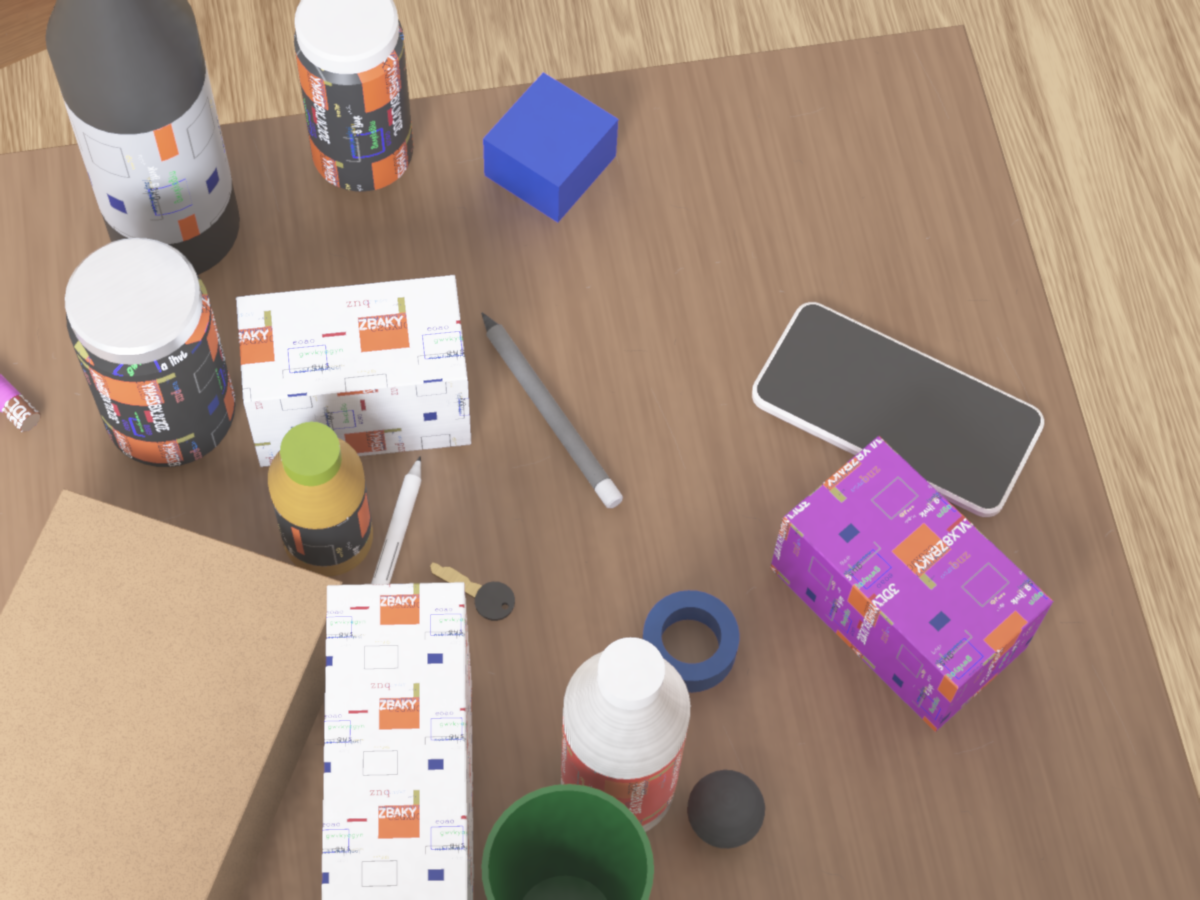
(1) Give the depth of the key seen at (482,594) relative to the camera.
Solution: around 1199 mm
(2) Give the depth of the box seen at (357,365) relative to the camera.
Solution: around 1169 mm
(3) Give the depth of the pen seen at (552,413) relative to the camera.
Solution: around 1239 mm
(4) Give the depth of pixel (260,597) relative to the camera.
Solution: around 1121 mm
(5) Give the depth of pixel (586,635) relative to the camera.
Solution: around 1194 mm
